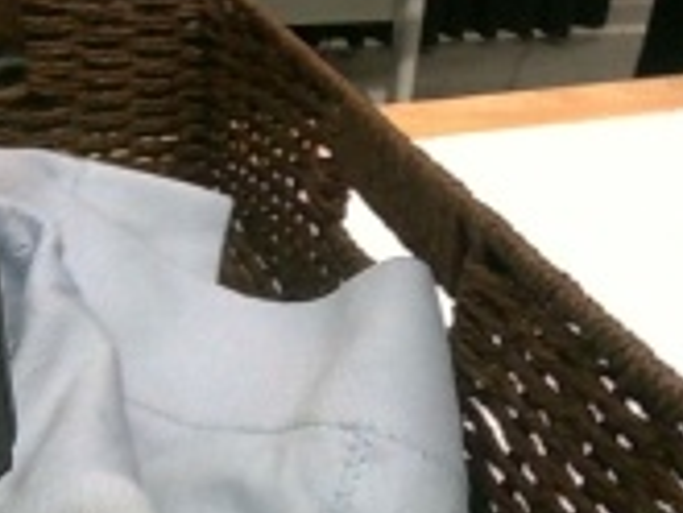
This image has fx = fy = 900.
At what distance from the camera does the cloth near [250, 428] appear? Use a full sentence.
Answer:
In this image, the depth of the cloth near [250, 428] is roughly 0.231 metres.
Between the spot at [279, 345] and the cloth near [250, 428], how far is it? Use a full sentence.
Answer:
Between the cloth near [250, 428] and the spot at [279, 345], the distance is 0.034 metres.
Say the depth of the spot at [146, 200]. Use a full sentence.
Answer:
From the viewpoint of this photo, the spot at [146, 200] is 0.316 metres away.
The spot at [122, 432] is how far from the spot at [494, 51]? Use a full sentence.
Answer:
Measured in 3D, the distance from the spot at [494, 51] to the spot at [122, 432] is 2.568 metres.
How much farther than the spot at [122, 432] is the spot at [627, 22] from the camera? Use a full sentence.
Answer:
The depth of the spot at [627, 22] minus the depth of the spot at [122, 432] comes out to 2.666 metres.
